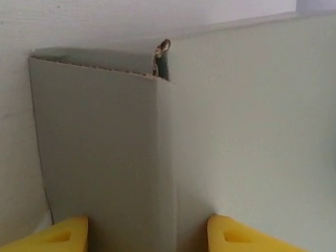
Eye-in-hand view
Report the depth value at the point at (170,186). Use cm. Leave out the unit. Answer: 7.3
Compare the depth of the point at (198,18) and the point at (76,54); which is closer to the camera? Answer: point at (76,54)
Compute the norm of the vector from the point at (170,186) to the box near (211,147). Use cm. Leave out the unit. Answer: 1.7
Guess how far the box near (211,147) is from the lens. Use cm. Leave out the unit. Answer: 8.5
I'd like the distance from the camera to the point at (10,155). Use cm. Leave out the unit. Answer: 8.6
In terms of distance from the camera, does the point at (193,113) exceed the point at (266,87)? Write 1 for yes and 0 for no. Answer: 0
